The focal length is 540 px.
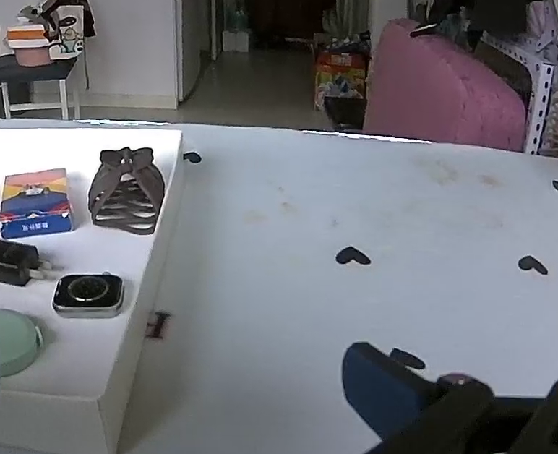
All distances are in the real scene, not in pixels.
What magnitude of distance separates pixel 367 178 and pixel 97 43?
261.9cm

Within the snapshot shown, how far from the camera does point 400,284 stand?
15.25 inches

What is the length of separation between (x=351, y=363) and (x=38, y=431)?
17.7cm

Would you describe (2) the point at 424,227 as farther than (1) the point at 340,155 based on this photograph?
No

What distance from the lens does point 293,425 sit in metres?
0.271

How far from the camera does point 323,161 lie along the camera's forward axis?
1.838 feet

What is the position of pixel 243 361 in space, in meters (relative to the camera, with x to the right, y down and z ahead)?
(-0.019, 0.079, 0.309)

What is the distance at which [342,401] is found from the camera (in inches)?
11.34

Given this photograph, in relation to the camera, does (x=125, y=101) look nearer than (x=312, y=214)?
No

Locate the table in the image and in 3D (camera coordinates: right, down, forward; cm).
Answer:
(379, 218), at (8.9, -0.7, 46.6)

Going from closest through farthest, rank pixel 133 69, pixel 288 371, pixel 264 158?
pixel 288 371 → pixel 264 158 → pixel 133 69

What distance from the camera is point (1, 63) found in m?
2.118

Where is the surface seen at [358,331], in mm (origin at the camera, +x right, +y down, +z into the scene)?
(52, 66, 340)

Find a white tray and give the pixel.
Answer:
(141, 261)

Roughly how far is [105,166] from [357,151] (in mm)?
284

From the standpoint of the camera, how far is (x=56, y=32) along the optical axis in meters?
1.963

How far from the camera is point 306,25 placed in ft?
14.302

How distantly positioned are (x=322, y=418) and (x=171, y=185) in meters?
0.211

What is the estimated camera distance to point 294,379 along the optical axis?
301 millimetres
